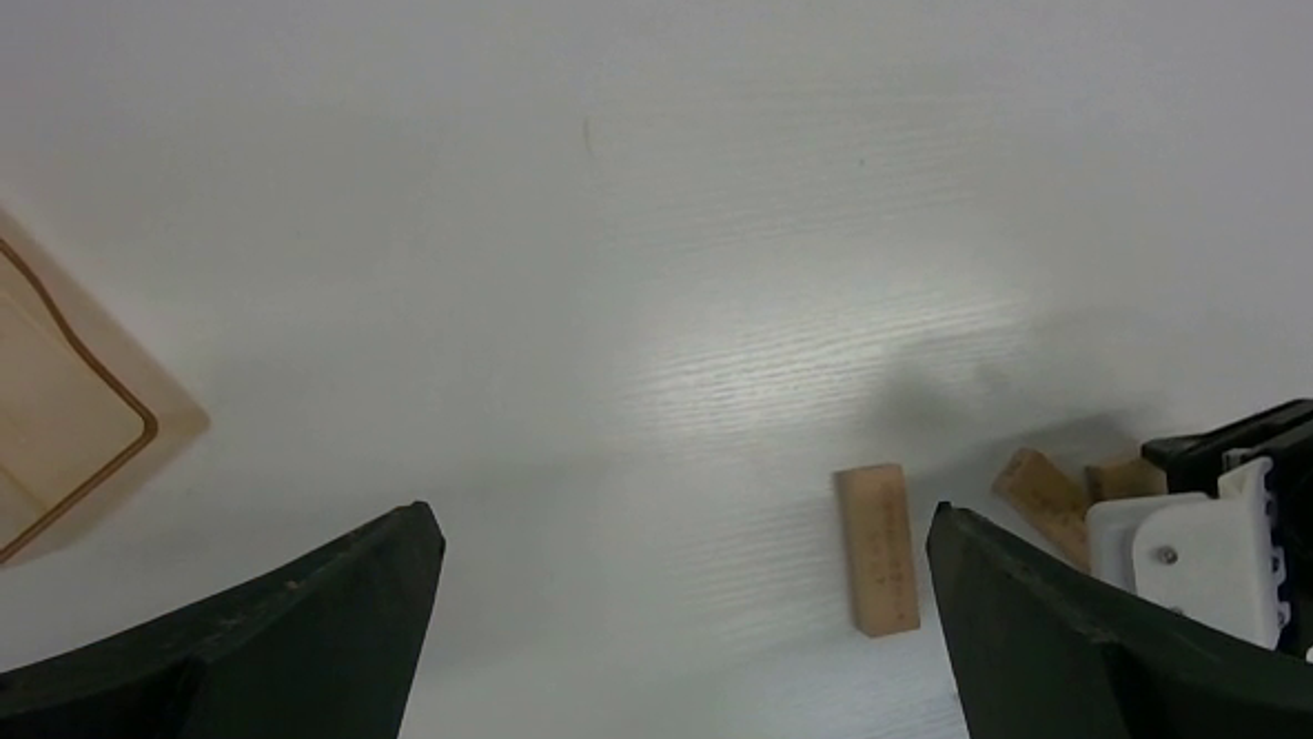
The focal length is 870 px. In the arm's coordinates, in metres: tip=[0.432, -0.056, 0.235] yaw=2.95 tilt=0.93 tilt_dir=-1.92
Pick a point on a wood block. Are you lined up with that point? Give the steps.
Wood block: at (870, 493)
Spot straight below the gripper: (589, 487)
Error right in the image ≈ 0.121 m
Error up in the image ≈ -0.004 m
Image right, in the arm's axes = (cos(yaw), sin(yaw)) = (cos(2.95), sin(2.95)) = (-0.982, 0.190)
Image up, in the arm's axes = (-sin(yaw), cos(yaw)) = (-0.190, -0.982)
Move = error right * image right + error up * image up = 0.121 * (-0.982, 0.190) + (-0.004) * (-0.190, -0.982) = (-0.118, 0.027) m
New position = tip + move = (0.432, -0.056) + (-0.118, 0.027) = (0.314, -0.029) m
Distance to move = sqrt((-0.118)^2 + 0.027^2) = 0.121 m
Lined up (within 0.02 m)? 0.121 >= 0.02, so no
